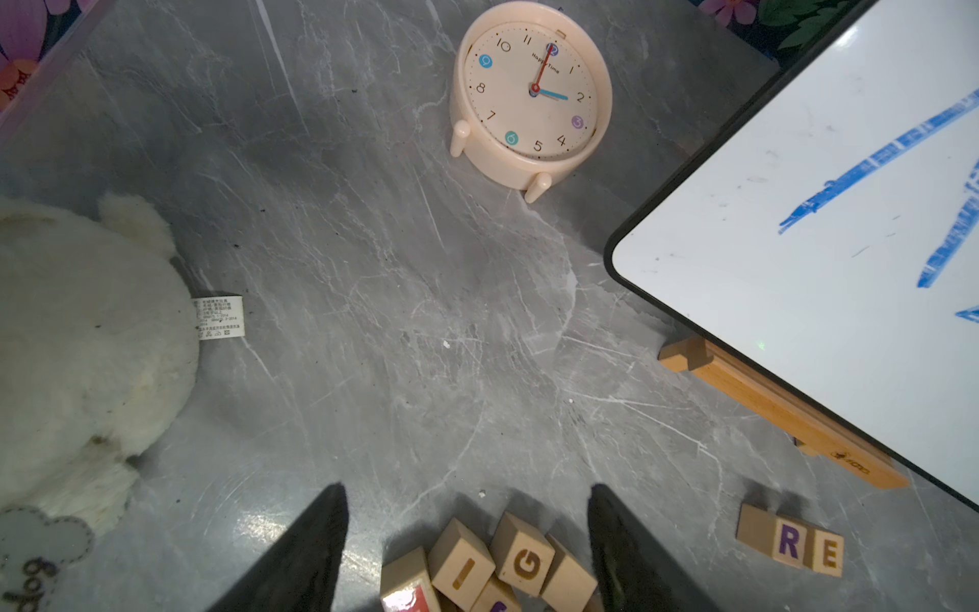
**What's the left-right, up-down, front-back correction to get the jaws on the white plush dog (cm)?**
left 15.8; up 2.4; forward 6.6

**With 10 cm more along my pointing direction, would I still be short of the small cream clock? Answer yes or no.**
yes

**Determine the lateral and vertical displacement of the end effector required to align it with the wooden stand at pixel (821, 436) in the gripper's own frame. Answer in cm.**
right 25.2; down 10.1

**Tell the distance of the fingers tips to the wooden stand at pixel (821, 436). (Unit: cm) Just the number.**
29.6

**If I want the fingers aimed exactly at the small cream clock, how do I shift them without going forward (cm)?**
right 4.4; up 11.3

